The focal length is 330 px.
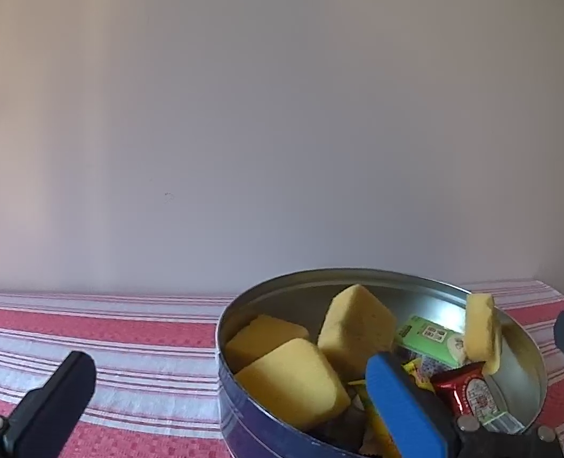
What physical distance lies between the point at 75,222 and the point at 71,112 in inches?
6.18

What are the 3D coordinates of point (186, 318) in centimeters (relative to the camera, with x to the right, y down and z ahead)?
(-10.9, 10.3, 35.8)

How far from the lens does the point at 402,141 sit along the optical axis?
44.0 cm

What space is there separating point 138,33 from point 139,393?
0.423 m

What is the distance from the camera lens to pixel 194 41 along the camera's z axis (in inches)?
14.41

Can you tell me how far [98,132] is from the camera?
1.232ft

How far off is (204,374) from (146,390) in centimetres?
5.4

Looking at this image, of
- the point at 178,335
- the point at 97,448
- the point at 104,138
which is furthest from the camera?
the point at 104,138

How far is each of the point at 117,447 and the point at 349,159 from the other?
1.358ft

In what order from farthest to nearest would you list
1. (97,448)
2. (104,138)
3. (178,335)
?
(104,138), (178,335), (97,448)

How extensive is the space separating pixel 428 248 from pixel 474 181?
13.9cm

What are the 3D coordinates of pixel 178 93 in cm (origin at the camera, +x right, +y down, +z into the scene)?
(-12.6, -17.7, 38.2)

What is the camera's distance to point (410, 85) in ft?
1.375

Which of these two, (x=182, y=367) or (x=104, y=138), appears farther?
(x=104, y=138)

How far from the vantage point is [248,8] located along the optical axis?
362 millimetres

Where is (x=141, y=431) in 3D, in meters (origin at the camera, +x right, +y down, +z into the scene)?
(-0.095, 0.142, 0.183)

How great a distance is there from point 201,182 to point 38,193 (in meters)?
0.243

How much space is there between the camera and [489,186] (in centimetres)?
47.9

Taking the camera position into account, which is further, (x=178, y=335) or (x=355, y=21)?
(x=355, y=21)

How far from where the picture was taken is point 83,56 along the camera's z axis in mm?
345

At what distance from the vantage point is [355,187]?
446mm

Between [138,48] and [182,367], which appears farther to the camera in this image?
[138,48]

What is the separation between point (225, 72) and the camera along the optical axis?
1.260 feet
